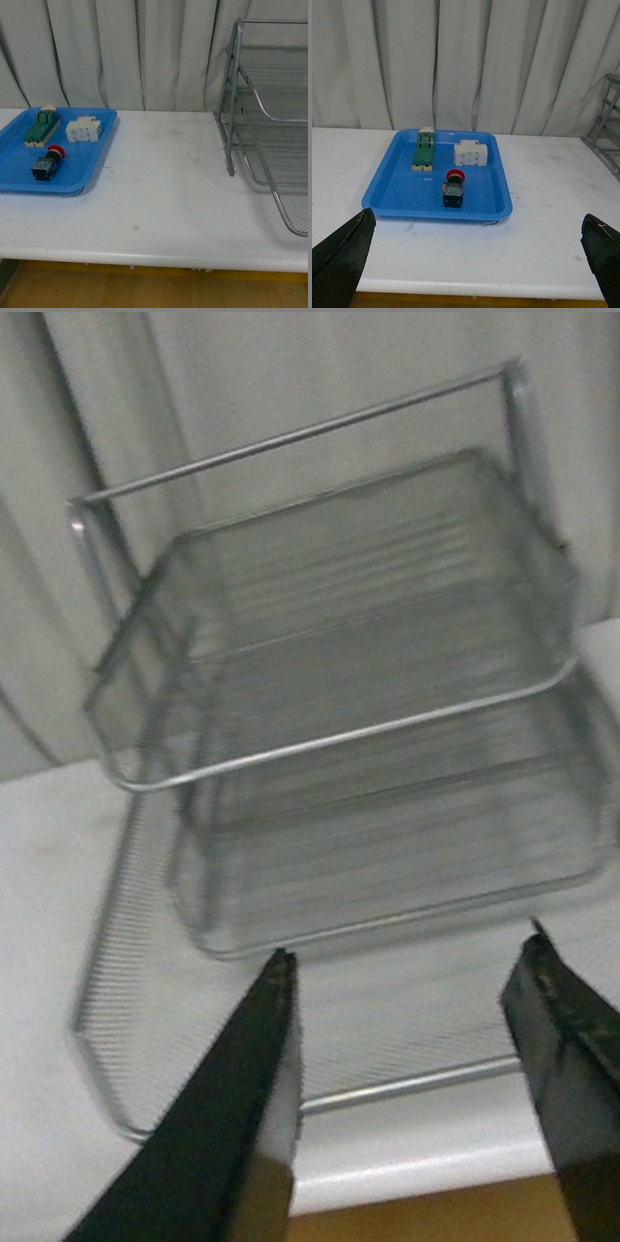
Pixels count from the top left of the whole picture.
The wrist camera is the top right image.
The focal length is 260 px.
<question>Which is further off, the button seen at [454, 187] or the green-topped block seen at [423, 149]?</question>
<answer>I'd go with the green-topped block.</answer>
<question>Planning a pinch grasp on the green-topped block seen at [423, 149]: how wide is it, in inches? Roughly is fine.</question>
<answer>Best guess: 2 inches.</answer>
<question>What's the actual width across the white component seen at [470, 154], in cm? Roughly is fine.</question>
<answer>Looks like 8 centimeters.</answer>
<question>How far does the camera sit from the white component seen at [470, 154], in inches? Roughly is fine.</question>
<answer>I'd say 23 inches.</answer>
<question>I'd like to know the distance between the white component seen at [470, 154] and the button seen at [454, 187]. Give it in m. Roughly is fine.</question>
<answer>Straight line: 0.14 meters.</answer>
